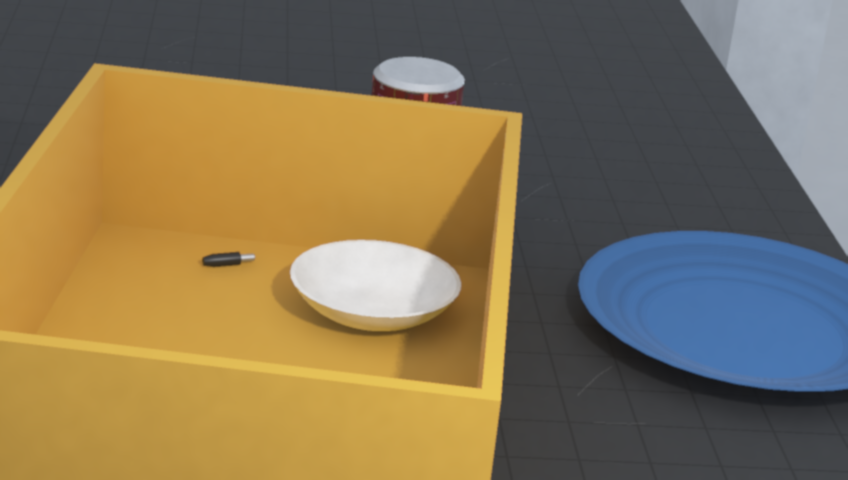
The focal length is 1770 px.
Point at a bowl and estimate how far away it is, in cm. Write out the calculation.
Pixel: (375, 284)
Endpoints: (295, 285), (460, 285)
Size in the image = 460 - 295 = 165 px
Actual size ≈ 11.0 cm
Depth = focal length · actual size / size in the image = 1770 · 11.0 / 165 = 118.0 cm
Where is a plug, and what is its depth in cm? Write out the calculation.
Pixel: (226, 259)
Endpoints: (202, 261), (254, 257)
Size in the image = √((254 - 202)² + (261 - 257)²) = 52 px
Actual size ≈ 3.7 cm
Depth = focal length · actual size / size in the image = 1770 · 3.7 / 52 = 125.9 cm
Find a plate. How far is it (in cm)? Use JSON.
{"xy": [726, 307], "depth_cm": 124.2}
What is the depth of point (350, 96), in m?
1.222
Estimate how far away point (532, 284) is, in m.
1.255
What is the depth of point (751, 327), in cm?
121.7
